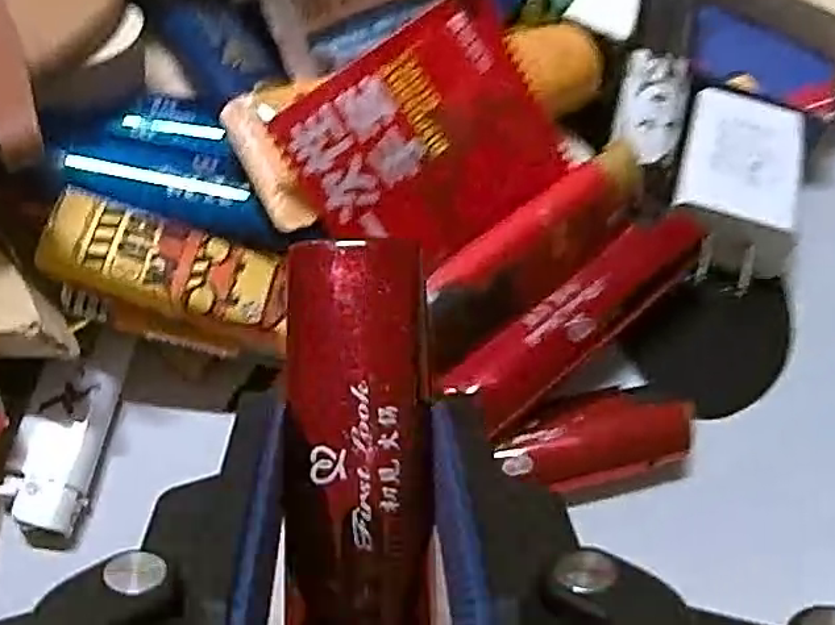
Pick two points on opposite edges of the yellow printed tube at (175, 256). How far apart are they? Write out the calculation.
Physical size ≈ 1.9 cm
Edge pixels: (155, 312), (187, 226)
Apparent size = √((187 - 155)² + (312 - 226)²) = 92 px
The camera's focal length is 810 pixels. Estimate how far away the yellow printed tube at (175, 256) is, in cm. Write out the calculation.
Depth = focal length × physical size / apparent size = 810 × 1.9 / 92 = 16.7 cm
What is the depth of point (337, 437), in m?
0.109
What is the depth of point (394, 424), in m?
0.111
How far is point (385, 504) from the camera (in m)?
0.107
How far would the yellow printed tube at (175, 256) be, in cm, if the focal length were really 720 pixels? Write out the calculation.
Depth = focal length × physical size / apparent size = 720 × 1.9 / 92 = 14.9 cm
